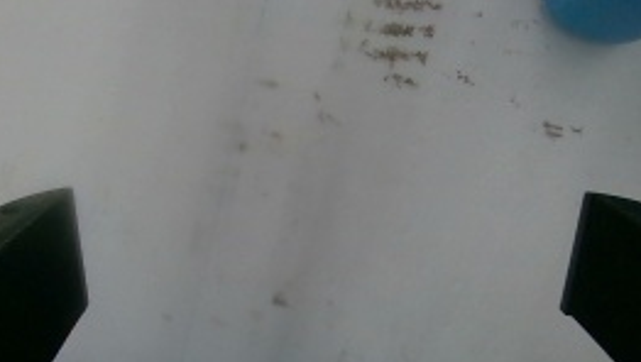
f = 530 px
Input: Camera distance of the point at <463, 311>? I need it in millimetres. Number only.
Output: 248
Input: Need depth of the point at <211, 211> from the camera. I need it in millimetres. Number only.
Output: 253
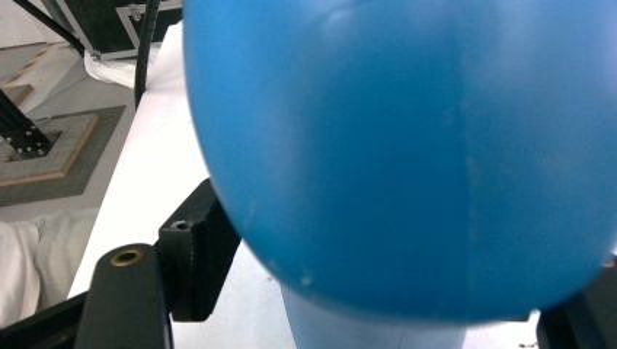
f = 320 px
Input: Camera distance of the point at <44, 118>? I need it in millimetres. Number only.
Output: 1515
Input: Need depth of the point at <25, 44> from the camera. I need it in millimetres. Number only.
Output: 2353
